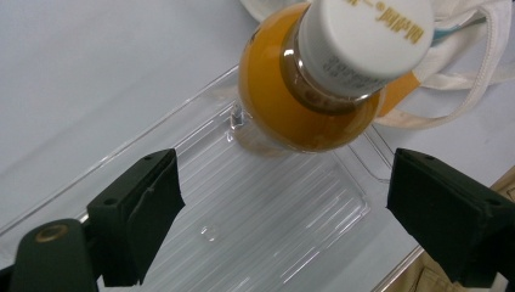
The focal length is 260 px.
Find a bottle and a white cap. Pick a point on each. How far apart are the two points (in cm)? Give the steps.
Bottle: pixel (329, 48), depth ≈ 6.1 cm
White cap: pixel (366, 38), depth ≈ 6.0 cm
Offset across the image ≈ 0.9 cm
Depth offset = 6.1 - 6.0 = 0.1 cm
Total distance = sqrt(offset across the image^2 + depth offset^2) = sqrt(0.9^2 + 0.1^2) = 0.9 cm
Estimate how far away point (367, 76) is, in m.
0.06
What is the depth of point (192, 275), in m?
0.21
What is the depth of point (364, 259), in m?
0.24
